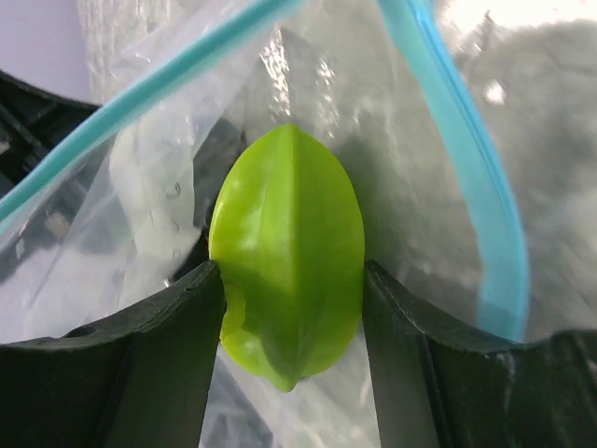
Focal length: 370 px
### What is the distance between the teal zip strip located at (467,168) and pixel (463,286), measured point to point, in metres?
0.039 metres.

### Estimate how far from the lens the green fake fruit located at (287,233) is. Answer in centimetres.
11.7 centimetres.

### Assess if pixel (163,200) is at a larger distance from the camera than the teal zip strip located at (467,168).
Yep.

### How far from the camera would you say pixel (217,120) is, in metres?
0.200 metres.

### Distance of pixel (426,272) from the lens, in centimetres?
13.1 centimetres.

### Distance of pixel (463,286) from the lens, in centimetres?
12.1 centimetres.

